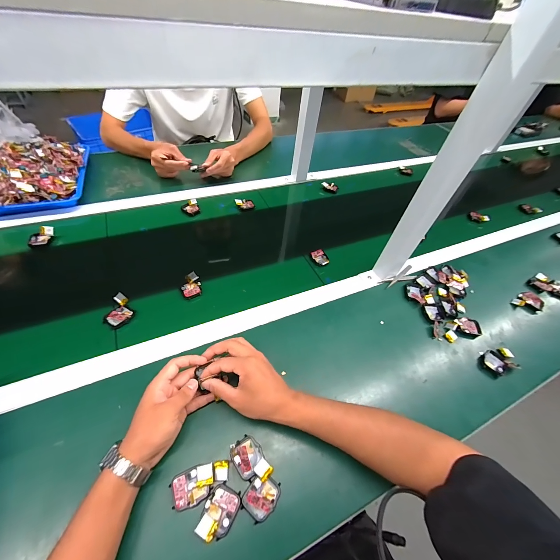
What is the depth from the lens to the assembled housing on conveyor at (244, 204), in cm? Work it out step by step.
Edges: (235, 204), (255, 205)
Real span parallel to the image plane ≈ 5.5 cm
Apparent span = √((255 - 235)² + (205 - 204)²) = 20 px
Focal length ≈ 260 px
Depth = focal length × real span / apparent span = 260 × 5.5 / 20 = 71.5 cm
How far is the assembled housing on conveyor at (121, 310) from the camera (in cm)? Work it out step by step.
Edges: (128, 298), (105, 322)
Real span parallel to the image plane ≈ 6.1 cm
Apparent span = √((128 - 105)² + (322 - 298)²) = 33 px
Depth = focal length × real span / apparent span = 260 × 6.1 / 33 = 48.1 cm
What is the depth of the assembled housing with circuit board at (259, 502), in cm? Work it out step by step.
Edges: (275, 481), (248, 512)
Real span parallel to the image plane ≈ 5.4 cm
Apparent span = √((275 - 248)² + (512 - 481)²) = 41 px
Depth = focal length × real span / apparent span = 260 × 5.4 / 41 = 34.2 cm
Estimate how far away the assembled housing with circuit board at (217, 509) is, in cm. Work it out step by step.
Edges: (230, 488), (205, 541)
Real span parallel to the image plane ≈ 7.2 cm
Apparent span = √((230 - 205)² + (541 - 488)²) = 59 px
Depth = focal length × real span / apparent span = 260 × 7.2 / 59 = 31.7 cm
